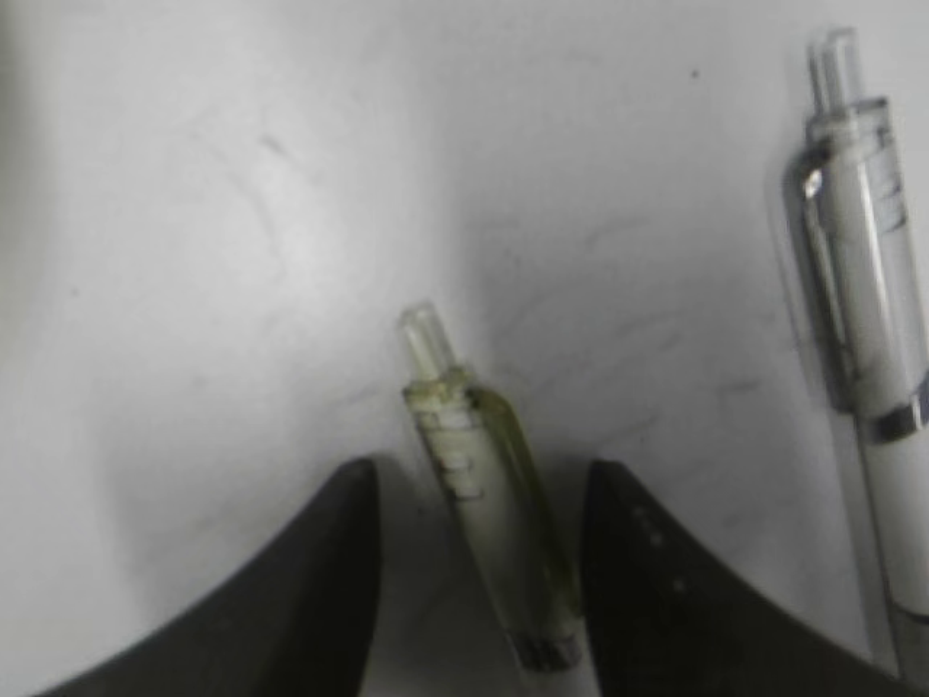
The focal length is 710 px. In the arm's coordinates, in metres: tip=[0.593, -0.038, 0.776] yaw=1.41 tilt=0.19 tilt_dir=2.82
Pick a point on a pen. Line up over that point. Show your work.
Pen: at (486, 500)
Going straight down, the gripper lands at: (477, 510)
Gap right in the image ≈ 0.001 m
Gap up in the image ≈ 0.003 m
Image right, in the arm's axes = (cos(yaw), sin(yaw)) = (cos(1.41), sin(1.41)) = (0.160, 0.987)
Image up, in the arm's axes = (-sin(yaw), cos(yaw)) = (-0.987, 0.160)
Move = gap right * image right + gap up * image up = 0.001 * (0.160, 0.987) + 0.003 * (-0.987, 0.160) = (-0.003, 0.001) m
New position = tip + move = (0.593, -0.038) + (-0.003, 0.001) = (0.590, -0.037) m
Length of the move = sqrt((-0.003)^2 + 0.001^2) = 0.003 m
Lined up before moving (within 0.02 m)? 0.003 < 0.02, so yes
